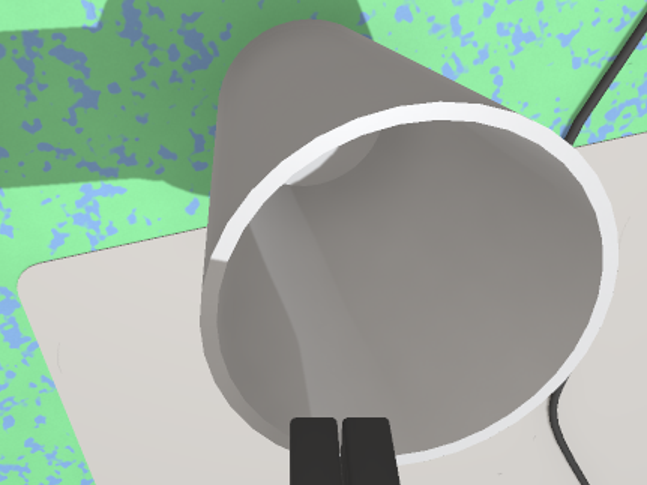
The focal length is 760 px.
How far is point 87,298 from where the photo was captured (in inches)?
10.00

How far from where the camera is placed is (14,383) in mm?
265

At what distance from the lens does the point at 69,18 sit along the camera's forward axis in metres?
0.21

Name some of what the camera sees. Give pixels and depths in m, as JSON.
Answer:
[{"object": "cup", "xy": [392, 247], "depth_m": 0.211}]

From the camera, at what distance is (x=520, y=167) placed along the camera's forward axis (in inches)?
6.35

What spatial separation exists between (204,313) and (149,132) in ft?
0.38

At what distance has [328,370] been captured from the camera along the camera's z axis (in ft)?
0.57

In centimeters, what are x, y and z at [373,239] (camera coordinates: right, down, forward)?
(1.4, -0.1, 21.7)

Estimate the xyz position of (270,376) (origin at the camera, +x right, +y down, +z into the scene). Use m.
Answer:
(-0.011, 0.028, 0.160)

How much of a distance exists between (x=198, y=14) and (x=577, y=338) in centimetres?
13.7

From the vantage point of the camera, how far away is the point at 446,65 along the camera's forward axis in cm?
24.1

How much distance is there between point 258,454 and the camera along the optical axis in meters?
0.30

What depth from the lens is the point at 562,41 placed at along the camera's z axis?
245 mm
